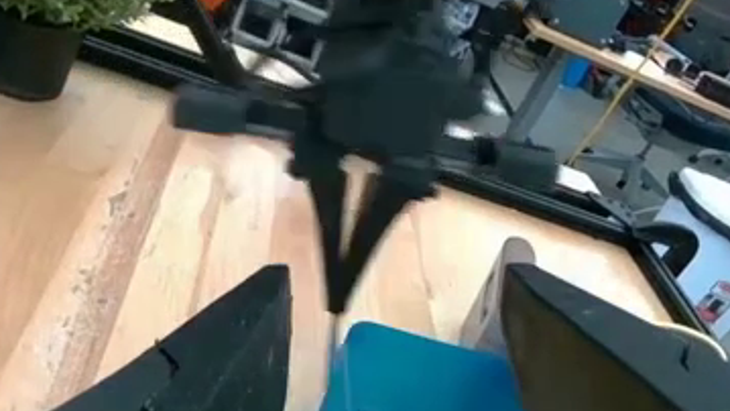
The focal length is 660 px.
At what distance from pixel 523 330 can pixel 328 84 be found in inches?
7.85

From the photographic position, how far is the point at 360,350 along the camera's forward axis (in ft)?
1.333

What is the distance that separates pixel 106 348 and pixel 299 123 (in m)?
0.193

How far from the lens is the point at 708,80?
253.0 centimetres

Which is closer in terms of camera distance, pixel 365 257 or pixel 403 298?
pixel 365 257

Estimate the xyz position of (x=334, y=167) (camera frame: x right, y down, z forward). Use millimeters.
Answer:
(-14, -17, 300)

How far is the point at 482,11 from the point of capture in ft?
7.440

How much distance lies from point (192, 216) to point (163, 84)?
208 millimetres

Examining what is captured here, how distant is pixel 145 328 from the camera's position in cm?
40.9

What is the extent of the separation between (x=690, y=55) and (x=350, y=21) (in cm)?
304.3

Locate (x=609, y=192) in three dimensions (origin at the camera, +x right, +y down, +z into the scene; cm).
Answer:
(122.4, -7.1, 337.1)

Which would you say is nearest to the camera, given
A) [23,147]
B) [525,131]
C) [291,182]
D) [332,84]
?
[332,84]

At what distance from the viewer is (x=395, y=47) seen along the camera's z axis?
0.901ft

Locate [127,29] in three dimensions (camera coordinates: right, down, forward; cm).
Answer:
(-25.9, -19.1, 68.9)

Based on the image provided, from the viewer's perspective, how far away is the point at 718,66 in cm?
304.6

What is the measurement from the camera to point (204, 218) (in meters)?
0.524

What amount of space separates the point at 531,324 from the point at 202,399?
50mm

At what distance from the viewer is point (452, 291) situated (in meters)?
0.586

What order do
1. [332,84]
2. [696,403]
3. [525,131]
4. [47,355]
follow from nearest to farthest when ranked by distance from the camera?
[696,403] → [332,84] → [47,355] → [525,131]

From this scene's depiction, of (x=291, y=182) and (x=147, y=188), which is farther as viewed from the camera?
(x=291, y=182)

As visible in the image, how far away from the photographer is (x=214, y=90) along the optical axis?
11.57 inches

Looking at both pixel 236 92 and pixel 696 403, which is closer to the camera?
pixel 696 403

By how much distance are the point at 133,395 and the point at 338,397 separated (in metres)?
0.319
